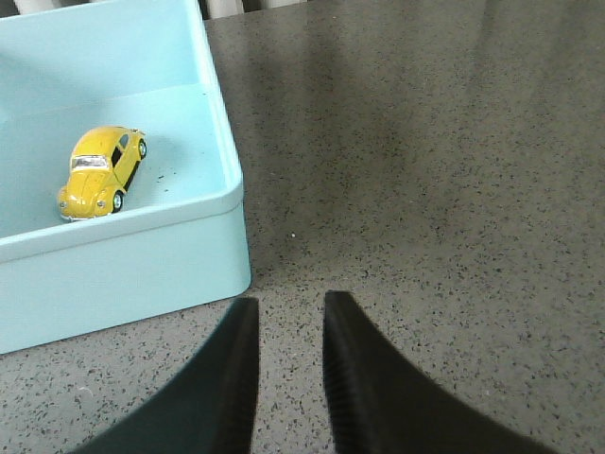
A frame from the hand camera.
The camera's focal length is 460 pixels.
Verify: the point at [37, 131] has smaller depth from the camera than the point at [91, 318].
nope

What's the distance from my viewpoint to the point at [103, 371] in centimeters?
28.4

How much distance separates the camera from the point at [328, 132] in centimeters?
44.0

